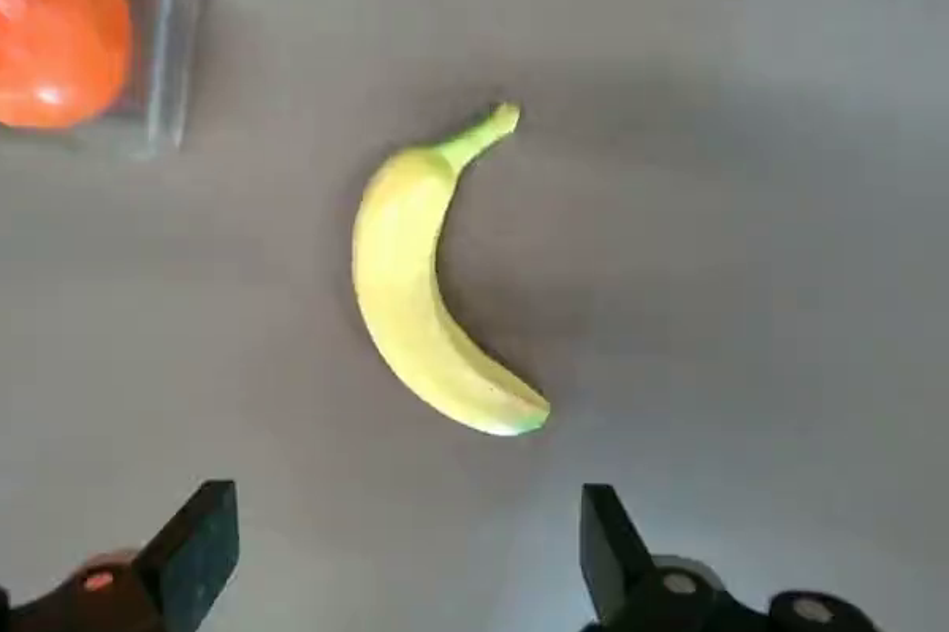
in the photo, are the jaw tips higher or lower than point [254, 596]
Higher.

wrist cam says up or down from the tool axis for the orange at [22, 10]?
Up.

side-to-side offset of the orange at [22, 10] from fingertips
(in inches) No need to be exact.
Left 5 inches.

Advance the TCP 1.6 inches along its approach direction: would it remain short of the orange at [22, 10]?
Yep.

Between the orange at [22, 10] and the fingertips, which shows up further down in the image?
The fingertips.

